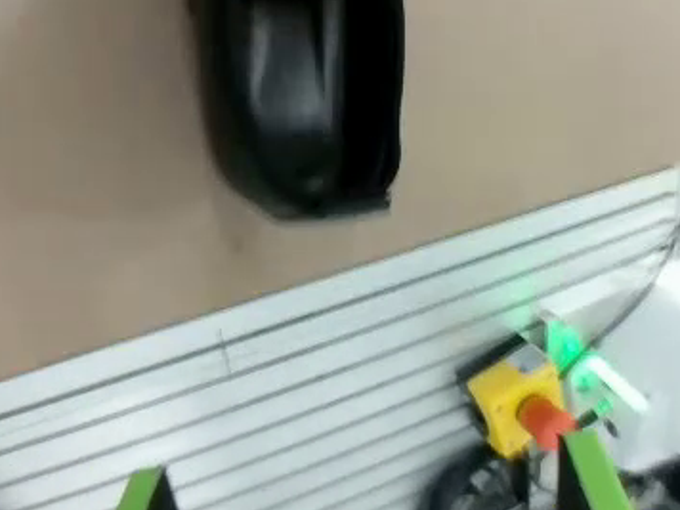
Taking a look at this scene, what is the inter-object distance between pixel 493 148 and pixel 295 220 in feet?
0.552

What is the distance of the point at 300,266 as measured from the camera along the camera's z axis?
349mm

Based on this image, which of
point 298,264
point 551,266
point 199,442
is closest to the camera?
point 298,264

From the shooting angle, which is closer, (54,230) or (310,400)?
(54,230)

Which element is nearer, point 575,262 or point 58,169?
point 58,169

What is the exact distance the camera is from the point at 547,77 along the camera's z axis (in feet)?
1.201

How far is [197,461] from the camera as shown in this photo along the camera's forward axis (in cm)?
54.7

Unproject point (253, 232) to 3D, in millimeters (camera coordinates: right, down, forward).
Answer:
(-42, -11, 331)

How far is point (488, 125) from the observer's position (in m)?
0.363

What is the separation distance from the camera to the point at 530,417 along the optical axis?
0.572 meters

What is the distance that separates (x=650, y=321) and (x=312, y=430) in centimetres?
34.3

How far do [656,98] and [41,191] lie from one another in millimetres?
364

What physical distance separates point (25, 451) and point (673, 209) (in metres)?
0.644

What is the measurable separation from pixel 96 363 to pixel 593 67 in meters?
0.387

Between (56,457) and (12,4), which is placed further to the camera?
(56,457)

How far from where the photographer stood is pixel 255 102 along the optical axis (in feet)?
0.734

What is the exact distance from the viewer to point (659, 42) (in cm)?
39.3

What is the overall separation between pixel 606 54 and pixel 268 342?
0.319 metres

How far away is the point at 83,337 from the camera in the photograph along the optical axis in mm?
315

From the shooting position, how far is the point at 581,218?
610mm

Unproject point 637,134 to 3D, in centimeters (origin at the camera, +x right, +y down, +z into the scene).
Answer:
(19.0, -7.8, 41.3)

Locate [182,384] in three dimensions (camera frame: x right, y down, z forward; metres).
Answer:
(-0.120, 0.098, 0.512)

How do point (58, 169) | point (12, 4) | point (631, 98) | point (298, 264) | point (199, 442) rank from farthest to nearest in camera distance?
point (199, 442) → point (631, 98) → point (298, 264) → point (58, 169) → point (12, 4)
